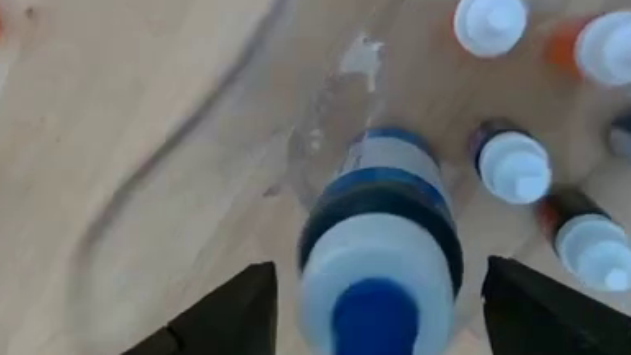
Which has the lower depth value, the surface at (572, 10) or the surface at (192, 103)?
surface at (572, 10)

Which has the lower depth value, the surface at (238, 120) or the surface at (218, 334)?
surface at (218, 334)

Which has the lower depth value, the surface at (405, 195) or the surface at (23, 28)?
surface at (405, 195)

What's the depth of the surface at (617, 103) in this frame (inches)? Leave out the unit.
7

The surface at (617, 103) and the surface at (405, 195): distance (inches)? Leave out the unit.
4

